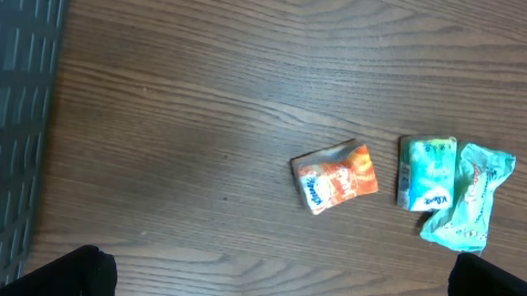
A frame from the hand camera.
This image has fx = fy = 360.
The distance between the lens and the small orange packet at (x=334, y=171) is 34.0 centimetres.
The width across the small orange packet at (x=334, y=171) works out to 7.6 centimetres.
